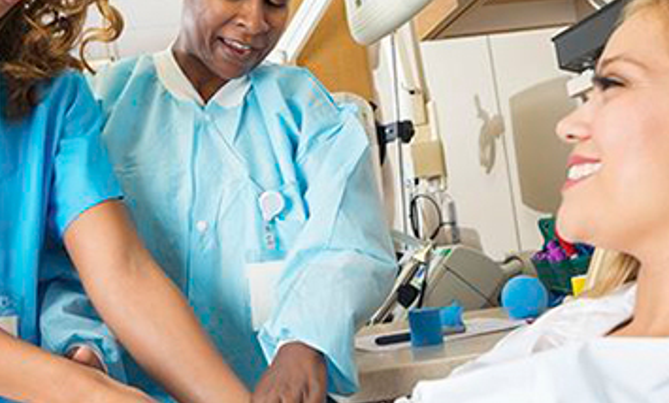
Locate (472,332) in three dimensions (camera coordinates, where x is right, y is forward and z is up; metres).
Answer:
(0.23, 1.78, -0.22)

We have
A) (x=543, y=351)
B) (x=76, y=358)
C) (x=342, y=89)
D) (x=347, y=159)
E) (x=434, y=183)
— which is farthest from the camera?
(x=342, y=89)

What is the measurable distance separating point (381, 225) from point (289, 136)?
8.0 inches

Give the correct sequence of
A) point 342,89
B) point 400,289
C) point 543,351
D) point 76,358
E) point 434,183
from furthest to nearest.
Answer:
point 342,89 > point 434,183 > point 400,289 > point 76,358 > point 543,351

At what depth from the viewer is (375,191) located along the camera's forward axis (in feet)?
5.31

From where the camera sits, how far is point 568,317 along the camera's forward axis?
1.10m

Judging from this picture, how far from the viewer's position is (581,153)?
3.33 feet

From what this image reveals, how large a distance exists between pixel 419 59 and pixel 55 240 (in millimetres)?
1386

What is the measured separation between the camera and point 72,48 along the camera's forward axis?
1455 millimetres

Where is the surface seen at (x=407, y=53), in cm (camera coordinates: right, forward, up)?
(18, 261, 36)

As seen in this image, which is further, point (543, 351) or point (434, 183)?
point (434, 183)

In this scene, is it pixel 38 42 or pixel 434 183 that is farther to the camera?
pixel 434 183

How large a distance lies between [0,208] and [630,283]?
76 centimetres

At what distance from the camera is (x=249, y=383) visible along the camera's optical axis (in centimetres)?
156

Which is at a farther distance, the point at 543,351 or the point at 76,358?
the point at 76,358

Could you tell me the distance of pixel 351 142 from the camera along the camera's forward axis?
5.15 feet

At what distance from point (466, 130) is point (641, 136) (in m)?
2.01

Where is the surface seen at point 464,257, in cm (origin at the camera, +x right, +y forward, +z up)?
(29, 237, -12)

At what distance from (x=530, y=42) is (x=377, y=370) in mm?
1477

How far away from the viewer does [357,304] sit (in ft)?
4.66

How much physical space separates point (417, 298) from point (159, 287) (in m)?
1.03

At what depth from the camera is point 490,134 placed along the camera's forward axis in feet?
9.37

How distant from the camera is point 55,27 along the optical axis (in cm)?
141
